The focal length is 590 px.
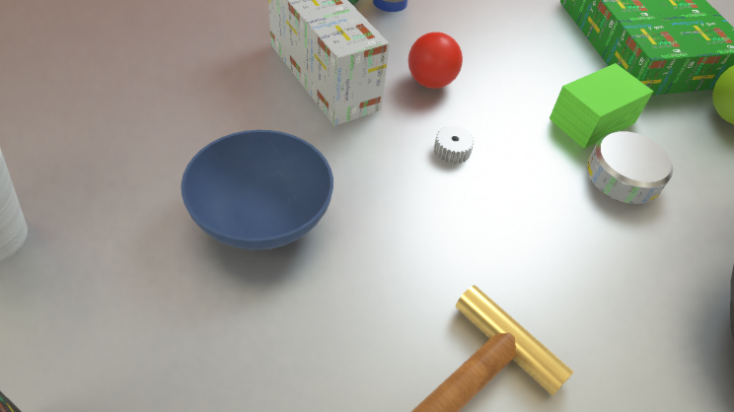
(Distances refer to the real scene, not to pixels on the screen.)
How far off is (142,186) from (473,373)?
370 mm

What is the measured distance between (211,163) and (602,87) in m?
0.448

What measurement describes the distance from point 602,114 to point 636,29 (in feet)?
0.604

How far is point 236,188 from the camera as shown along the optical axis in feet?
1.968

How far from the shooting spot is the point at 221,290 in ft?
1.737

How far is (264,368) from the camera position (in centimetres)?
48.5

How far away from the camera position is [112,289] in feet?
1.713

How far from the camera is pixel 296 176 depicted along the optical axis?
1.985 feet

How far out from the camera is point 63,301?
0.511m

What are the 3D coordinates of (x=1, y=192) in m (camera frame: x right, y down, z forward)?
(-0.297, -0.011, 0.490)

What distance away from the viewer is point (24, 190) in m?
0.585

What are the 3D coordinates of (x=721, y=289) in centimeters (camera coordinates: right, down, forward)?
(35.0, 8.2, 57.1)

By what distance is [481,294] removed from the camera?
0.517m

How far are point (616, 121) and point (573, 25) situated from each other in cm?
23.7

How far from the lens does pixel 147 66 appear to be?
719 mm

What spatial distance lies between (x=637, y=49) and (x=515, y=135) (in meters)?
0.203

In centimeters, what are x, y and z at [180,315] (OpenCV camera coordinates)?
(-16.0, 9.5, 51.0)
